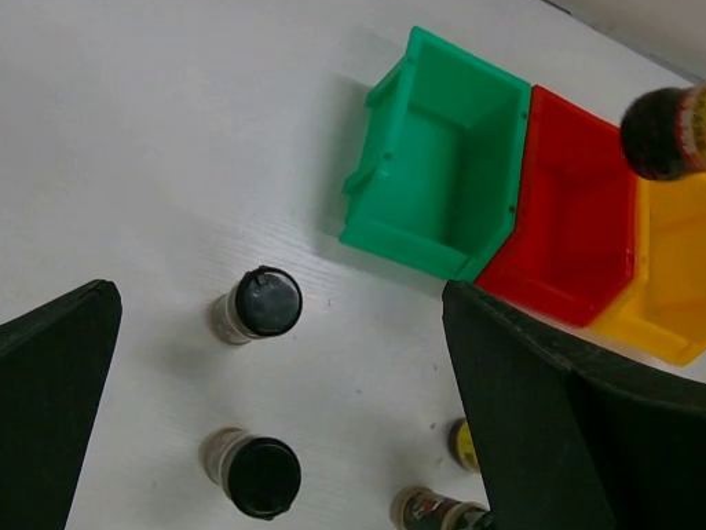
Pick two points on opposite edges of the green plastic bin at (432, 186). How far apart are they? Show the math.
Actual size ~ 18.3 cm
Opposite edges: (413, 265), (468, 52)
Size in the image = sqrt((468 - 413)**2 + (265 - 52)**2) = 220 px
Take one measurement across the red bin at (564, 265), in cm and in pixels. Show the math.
Actual size ~ 18.0 cm
Opposite edges: (544, 314), (601, 120)
Size in the image = sqrt((601 - 544)**2 + (314 - 120)**2) = 202 px
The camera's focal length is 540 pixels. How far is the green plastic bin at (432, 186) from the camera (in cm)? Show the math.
Depth = focal length * actual size / size in the image = 540 * 18.3 / 220 = 44.9 cm
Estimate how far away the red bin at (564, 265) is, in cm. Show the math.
Depth = focal length * actual size / size in the image = 540 * 18.0 / 202 = 48.1 cm
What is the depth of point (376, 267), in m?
0.456
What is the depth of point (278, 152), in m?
0.455
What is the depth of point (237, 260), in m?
0.420
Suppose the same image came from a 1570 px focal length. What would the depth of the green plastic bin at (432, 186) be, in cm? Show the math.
Depth = focal length * actual size / size in the image = 1570 * 18.3 / 220 = 130.6 cm
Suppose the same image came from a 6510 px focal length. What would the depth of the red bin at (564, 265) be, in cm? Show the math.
Depth = focal length * actual size / size in the image = 6510 * 18.0 / 202 = 580.1 cm
